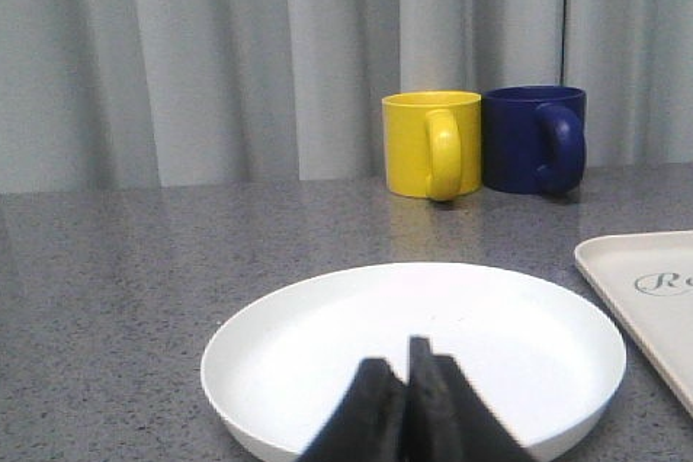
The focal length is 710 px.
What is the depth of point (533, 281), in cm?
37.7
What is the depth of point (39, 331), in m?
0.394
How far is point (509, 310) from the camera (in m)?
0.375
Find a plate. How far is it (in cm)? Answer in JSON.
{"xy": [536, 349], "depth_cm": 34.2}
